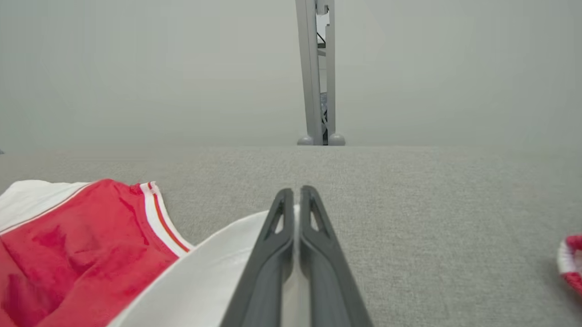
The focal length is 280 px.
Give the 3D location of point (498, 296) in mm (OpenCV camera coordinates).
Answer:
(129, 83, 169)

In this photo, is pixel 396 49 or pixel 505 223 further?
pixel 396 49

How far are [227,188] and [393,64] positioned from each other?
0.422m

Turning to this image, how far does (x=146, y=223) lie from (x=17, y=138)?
849 millimetres

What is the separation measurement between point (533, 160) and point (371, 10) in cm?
36.1

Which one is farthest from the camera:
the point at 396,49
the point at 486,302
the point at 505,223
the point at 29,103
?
the point at 29,103

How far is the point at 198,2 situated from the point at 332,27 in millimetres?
261

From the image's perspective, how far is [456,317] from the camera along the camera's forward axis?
0.161m

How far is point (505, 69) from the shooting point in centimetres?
50.7

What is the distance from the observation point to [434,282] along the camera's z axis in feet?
0.594

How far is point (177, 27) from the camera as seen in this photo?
570 millimetres

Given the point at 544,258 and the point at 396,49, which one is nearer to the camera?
the point at 544,258

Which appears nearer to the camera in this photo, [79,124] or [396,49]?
[396,49]

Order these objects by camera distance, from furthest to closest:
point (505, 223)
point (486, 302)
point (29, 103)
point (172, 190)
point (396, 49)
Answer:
point (29, 103)
point (396, 49)
point (172, 190)
point (505, 223)
point (486, 302)

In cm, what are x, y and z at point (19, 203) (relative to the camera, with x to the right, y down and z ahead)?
(-29.5, 4.3, 29.7)

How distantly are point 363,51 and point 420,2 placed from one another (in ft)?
0.396

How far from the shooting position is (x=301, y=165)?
1.072ft

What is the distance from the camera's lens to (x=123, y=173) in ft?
1.127

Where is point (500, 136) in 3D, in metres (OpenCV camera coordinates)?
(0.431, -0.057, 0.569)

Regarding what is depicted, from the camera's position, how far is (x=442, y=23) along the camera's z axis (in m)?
0.491

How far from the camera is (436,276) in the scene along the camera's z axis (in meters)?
0.185

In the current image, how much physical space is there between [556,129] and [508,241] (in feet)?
1.671

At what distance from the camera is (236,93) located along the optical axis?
2.055 ft
